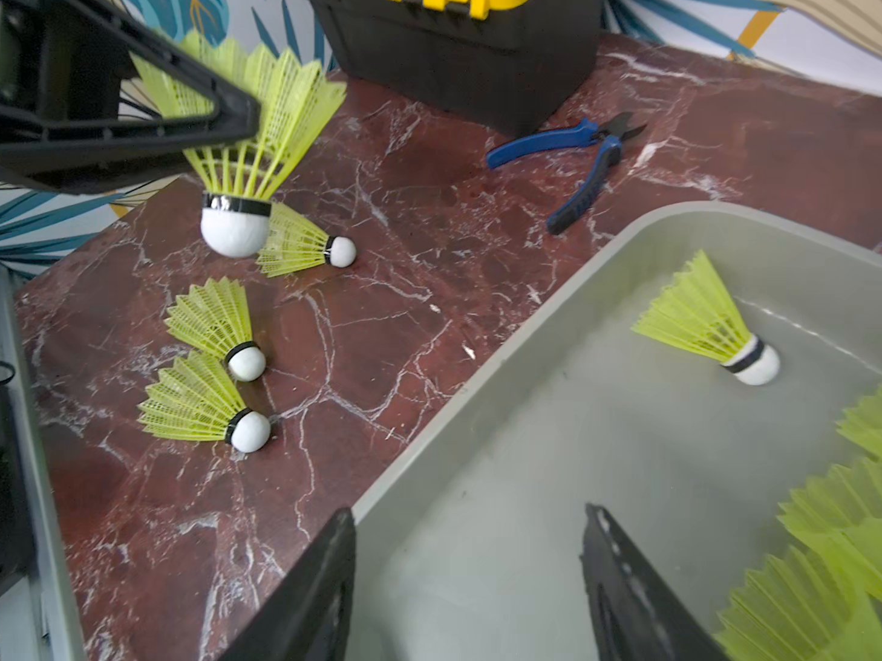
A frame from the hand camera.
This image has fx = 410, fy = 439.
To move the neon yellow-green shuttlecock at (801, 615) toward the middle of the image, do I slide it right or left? left
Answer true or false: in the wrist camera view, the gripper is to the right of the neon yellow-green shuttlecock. false
